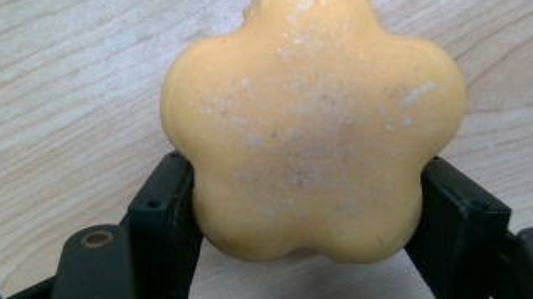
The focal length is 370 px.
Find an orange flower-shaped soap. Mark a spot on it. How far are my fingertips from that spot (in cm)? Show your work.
Where the fingertips would meet: at (293, 192), depth ≈ 11.4 cm
Orange flower-shaped soap: at (313, 103), depth ≈ 6.8 cm
Forward = object depth − fingertip depth = 6.8 − 11.4 = -4.6 cm
Right of the fingertips ≈ 0.0 cm
Down from the fingertips ≈ -1.9 cm
Distance = √(forward² + right² + down²) = √((-4.6)² + 0.0² + (-1.9)²) = 5.0 cm
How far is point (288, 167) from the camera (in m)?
0.07
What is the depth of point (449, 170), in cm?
8.4
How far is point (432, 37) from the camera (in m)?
0.11
